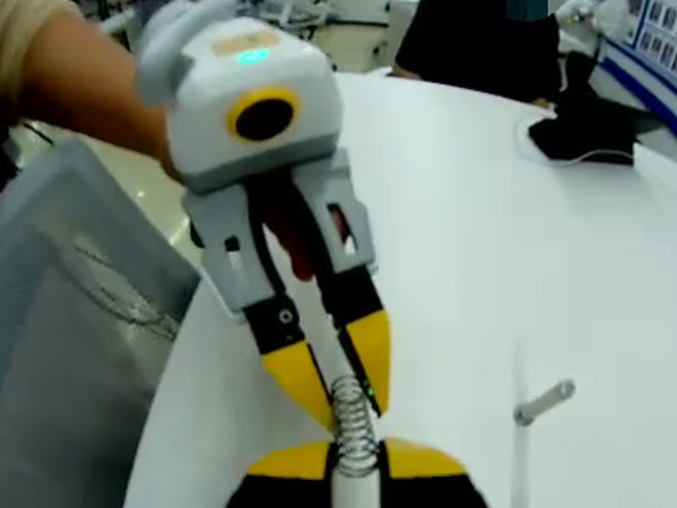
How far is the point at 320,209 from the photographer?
160 mm

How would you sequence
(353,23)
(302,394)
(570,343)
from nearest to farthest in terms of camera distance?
(302,394) → (570,343) → (353,23)

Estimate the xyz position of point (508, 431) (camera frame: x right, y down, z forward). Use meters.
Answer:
(0.114, 0.119, 0.192)

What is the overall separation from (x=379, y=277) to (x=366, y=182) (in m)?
0.122

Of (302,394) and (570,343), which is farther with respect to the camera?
(570,343)

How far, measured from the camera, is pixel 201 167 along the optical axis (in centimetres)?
12.3

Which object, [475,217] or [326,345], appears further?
[475,217]

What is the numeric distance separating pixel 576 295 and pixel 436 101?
0.374 metres

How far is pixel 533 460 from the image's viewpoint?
6.91 inches

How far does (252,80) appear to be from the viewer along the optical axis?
0.102 m

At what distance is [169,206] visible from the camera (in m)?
1.686

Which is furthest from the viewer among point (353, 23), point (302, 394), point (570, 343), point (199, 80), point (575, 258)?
point (353, 23)

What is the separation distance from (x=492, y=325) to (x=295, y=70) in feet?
0.745

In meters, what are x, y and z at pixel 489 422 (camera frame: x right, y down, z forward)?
(0.100, 0.112, 0.197)

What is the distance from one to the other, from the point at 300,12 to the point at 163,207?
169.7cm

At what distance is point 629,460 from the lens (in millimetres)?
160

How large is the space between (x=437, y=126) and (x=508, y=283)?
26.6 centimetres

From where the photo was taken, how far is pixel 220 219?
0.152 meters

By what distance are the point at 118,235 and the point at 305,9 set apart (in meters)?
2.575

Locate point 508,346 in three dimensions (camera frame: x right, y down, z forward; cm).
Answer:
(12.9, 6.9, 23.4)

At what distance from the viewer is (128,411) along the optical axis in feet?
0.807

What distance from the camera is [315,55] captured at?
10.8 centimetres

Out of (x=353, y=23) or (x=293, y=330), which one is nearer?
(x=293, y=330)
